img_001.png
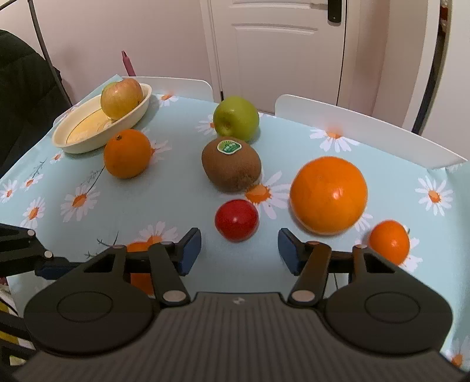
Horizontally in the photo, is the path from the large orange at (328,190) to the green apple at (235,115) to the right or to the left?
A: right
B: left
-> B
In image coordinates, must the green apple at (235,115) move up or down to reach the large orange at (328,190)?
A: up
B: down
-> B
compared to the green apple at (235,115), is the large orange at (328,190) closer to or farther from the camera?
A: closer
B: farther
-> A
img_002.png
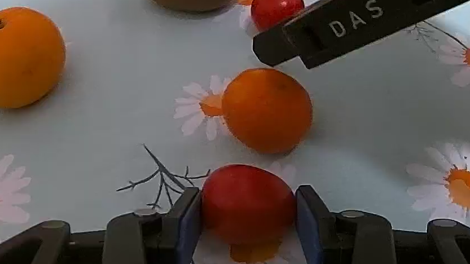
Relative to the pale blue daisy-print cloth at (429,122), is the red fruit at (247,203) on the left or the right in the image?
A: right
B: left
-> B
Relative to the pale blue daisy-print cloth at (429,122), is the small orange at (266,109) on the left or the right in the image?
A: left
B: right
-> A
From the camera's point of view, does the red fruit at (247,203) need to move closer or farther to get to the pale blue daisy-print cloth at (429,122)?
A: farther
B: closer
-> A
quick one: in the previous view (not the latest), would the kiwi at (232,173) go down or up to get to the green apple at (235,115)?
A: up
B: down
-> A
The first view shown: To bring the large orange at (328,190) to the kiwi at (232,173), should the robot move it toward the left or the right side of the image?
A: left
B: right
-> A
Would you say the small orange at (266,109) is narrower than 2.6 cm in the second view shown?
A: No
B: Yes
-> A
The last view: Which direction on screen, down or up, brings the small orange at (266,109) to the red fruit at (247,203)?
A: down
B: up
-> A
